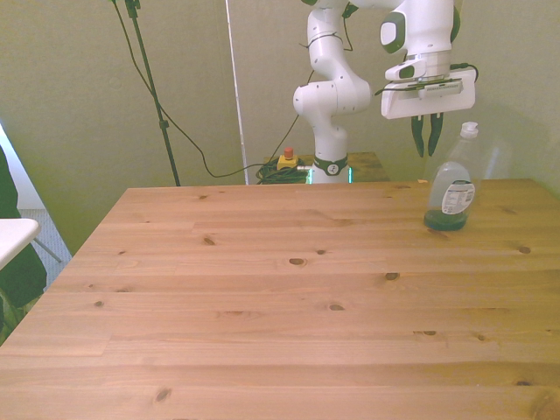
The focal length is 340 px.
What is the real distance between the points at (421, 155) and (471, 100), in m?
0.150
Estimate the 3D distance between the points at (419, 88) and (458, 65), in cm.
9.3
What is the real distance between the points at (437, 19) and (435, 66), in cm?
8.4
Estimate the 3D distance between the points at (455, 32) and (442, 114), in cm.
18.7
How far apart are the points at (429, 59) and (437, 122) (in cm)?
14.1
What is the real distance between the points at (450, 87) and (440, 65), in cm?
6.7
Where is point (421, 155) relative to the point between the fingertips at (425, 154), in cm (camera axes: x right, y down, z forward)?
-1.5, 0.4, -1.0
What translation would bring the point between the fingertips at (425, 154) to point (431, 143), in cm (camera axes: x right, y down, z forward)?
0.7, -2.2, -1.6
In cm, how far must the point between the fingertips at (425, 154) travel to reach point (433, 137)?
4.3
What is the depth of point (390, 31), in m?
0.741
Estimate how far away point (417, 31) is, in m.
0.686
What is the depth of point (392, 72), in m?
0.720
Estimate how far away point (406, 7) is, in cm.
70.7
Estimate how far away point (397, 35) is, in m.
0.727
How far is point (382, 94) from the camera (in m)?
0.763
